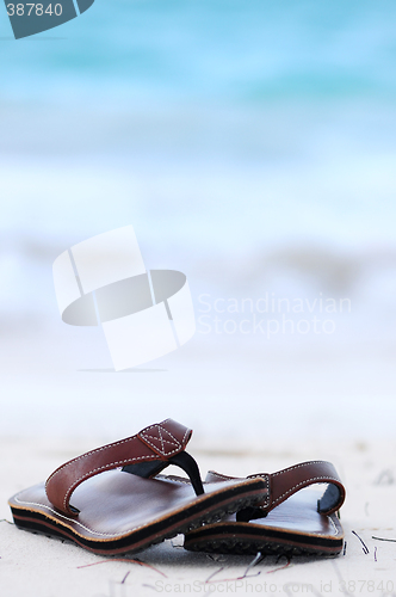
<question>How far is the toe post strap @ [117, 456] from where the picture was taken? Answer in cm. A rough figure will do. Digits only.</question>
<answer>79</answer>
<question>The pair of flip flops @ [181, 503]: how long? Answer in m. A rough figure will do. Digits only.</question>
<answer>0.30</answer>
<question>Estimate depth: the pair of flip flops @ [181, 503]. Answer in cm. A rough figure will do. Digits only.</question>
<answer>73</answer>
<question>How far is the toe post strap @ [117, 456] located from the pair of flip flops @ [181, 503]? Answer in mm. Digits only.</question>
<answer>88</answer>
